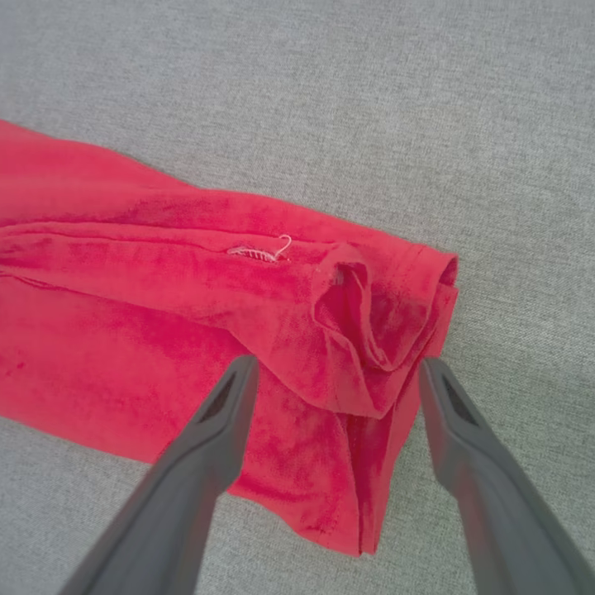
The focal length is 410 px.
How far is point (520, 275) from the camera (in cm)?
17.0
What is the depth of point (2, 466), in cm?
20.0
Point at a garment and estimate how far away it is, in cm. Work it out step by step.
Location: (52, 283)
Edges: (53, 434), (139, 165)
Apparent span = sqrt((139 - 53)^2 + (434 - 165)^2) = 282 px
Real span: about 13.2 cm
Depth = focal length * real span / apparent span = 410 * 13.2 / 282 = 19.2 cm
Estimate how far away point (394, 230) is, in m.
0.180
